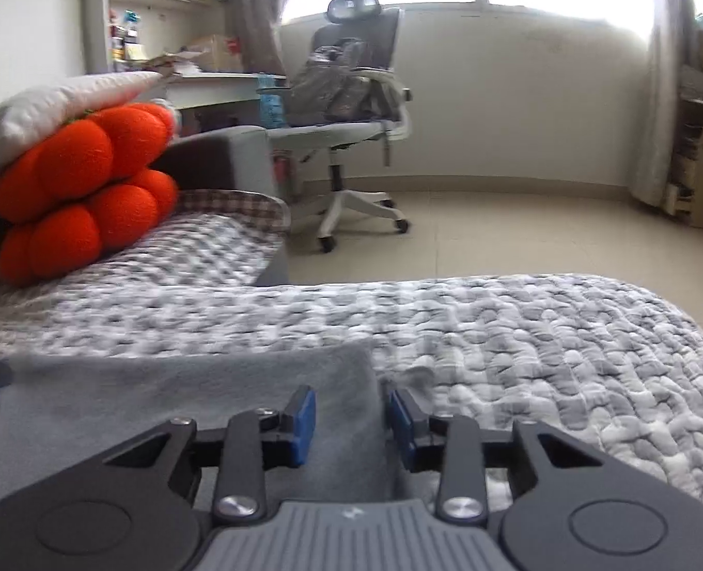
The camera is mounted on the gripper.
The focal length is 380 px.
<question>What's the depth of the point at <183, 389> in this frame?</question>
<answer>175 mm.</answer>
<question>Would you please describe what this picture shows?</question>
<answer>A robot gripper faces a grey fabric lying on a textured grey and white cover, with plush cushions to the left and a desk and a swivel chair in the room behind.</answer>
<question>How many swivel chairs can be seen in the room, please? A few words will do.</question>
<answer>Just one chair.</answer>
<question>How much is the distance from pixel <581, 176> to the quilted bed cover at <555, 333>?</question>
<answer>2138 mm.</answer>
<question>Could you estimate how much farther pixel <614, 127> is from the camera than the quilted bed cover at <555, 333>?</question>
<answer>1458 mm.</answer>
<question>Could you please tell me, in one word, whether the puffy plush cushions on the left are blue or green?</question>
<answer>Orange.</answer>
